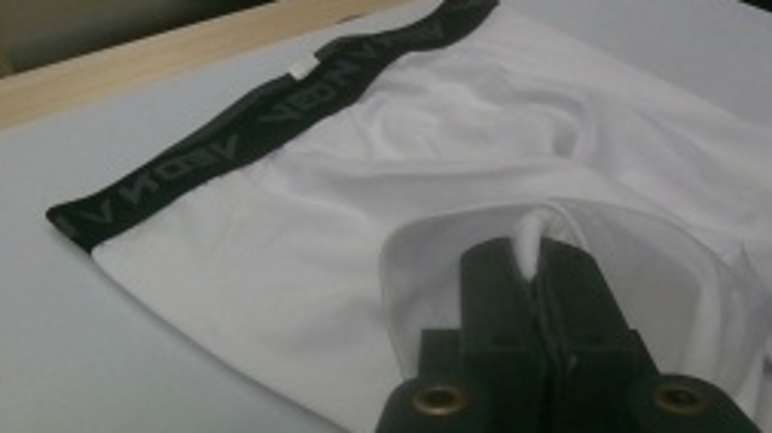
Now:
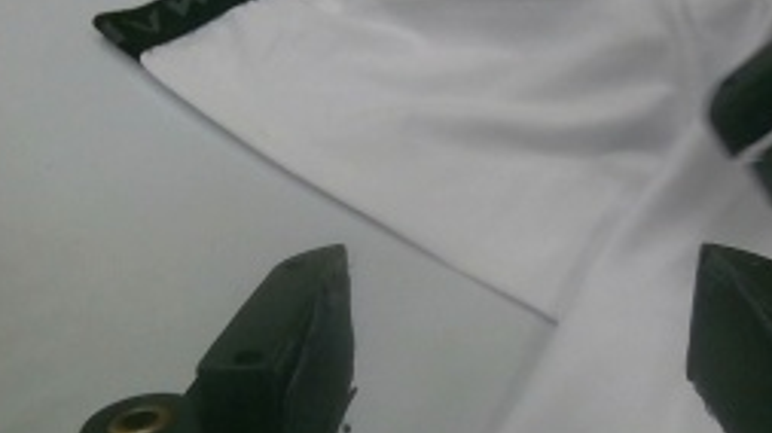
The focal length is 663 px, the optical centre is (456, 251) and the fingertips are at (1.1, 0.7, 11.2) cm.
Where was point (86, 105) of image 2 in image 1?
[39, 307]
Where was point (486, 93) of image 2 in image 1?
[425, 276]
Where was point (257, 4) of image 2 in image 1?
[207, 188]
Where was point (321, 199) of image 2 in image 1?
[271, 399]
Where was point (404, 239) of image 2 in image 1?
out of view
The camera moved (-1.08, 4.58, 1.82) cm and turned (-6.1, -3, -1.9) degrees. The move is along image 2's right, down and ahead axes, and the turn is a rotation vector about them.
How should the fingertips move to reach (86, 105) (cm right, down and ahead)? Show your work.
In image 1: (39, 307)
Lens distortion: small
Corrected for the turn = (39, 307) rotated by (6.1, 3, 1.9) degrees = (86, 223)
Disparity in y = 223 - 105 = 118 px
Pixels from centre = 223 - 251 = -28 px
Depth = (focal length * move down - pixels from centre * move ahead) / disparity = (663 * 4.58 - (-28) * 1.82) / 118 = (3036.54 - (-50.96)) / 118 = 3087.5 / 118 = 26.2 cm
Right of the camera = (x - centre x) * depth / focal length = (86 - 456) * 26.2 / 663 = -14.6 cm
Down from the camera = (y - centre y) * depth / focal length = (105 - 251) * 26.2 / 663 = -5.8 cm
Offset = (right, down, depth) - fingertips = (-14.6, -5.8, 26.2) - (1.1, 0.7, 11.2) = (-15.7, -6.5, 15.0) cm
Between the fingers? no
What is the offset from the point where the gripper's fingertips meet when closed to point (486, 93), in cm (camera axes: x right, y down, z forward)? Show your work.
In image 1: (425, 276)
Lens distortion: small
Corrected for the turn = (425, 276) rotated by (6.1, 3, 1.9) degrees = (460, 205)
Disparity in y = 205 - 93 = 112 px
Pixels from centre = 205 - 251 = -46 px
Depth = (focal length * move down - pixels from centre * move ahead) / disparity = (663 * 4.58 - (-46) * 1.82) / 112 = (3036.54 - (-83.72)) / 112 = 3120.26 / 112 = 27.9 cm
Right of the camera = (x - centre x) * depth / focal length = (486 - 456) * 27.9 / 663 = 1.3 cm
Down from the camera = (y - centre y) * depth / focal length = (93 - 251) * 27.9 / 663 = -6.6 cm
Offset = (right, down, depth) - fingertips = (1.3, -6.6, 27.9) - (1.1, 0.7, 11.2) = (0.2, -7.3, 16.7) cm
Between the fingers? no
